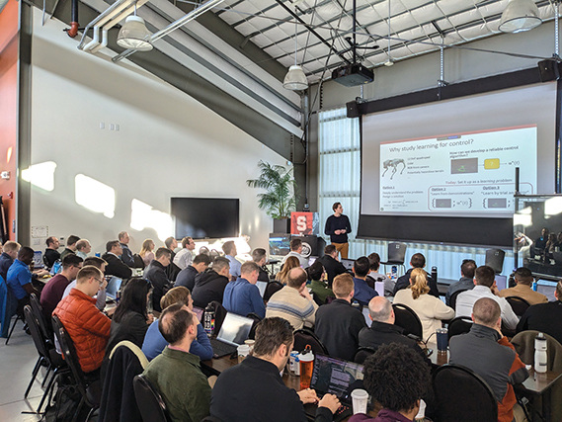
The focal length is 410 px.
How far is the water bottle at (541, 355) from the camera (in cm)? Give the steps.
Opposite edges: (541, 332), (540, 373)
Real size ≈ 26.5 cm
Apparent size = √((541 − 540)² + (373 − 332)²) = 41 px
Depth = focal length × real size ÷ apparent size = 410 × 26.5 ÷ 41 = 265.0 cm
